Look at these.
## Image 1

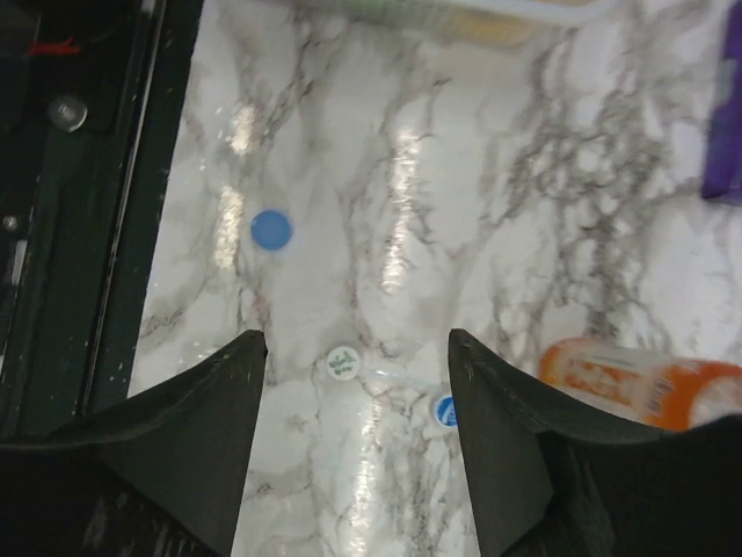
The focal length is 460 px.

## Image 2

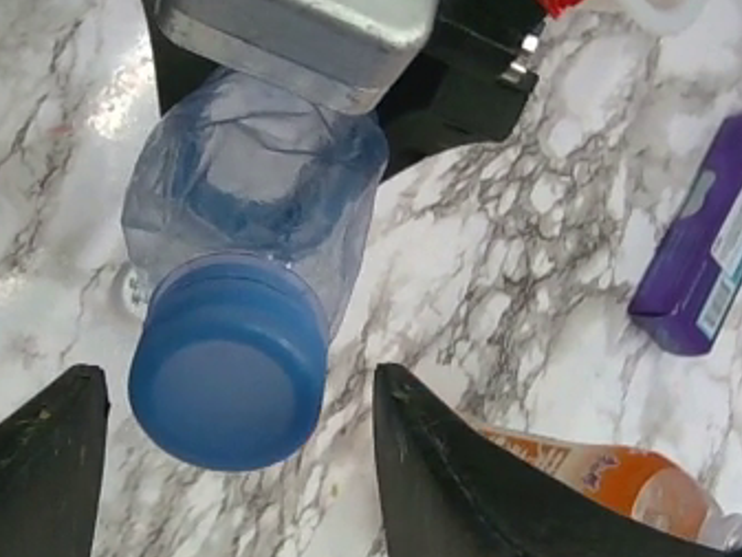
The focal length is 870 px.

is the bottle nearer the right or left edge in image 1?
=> Right
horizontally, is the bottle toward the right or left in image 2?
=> Left
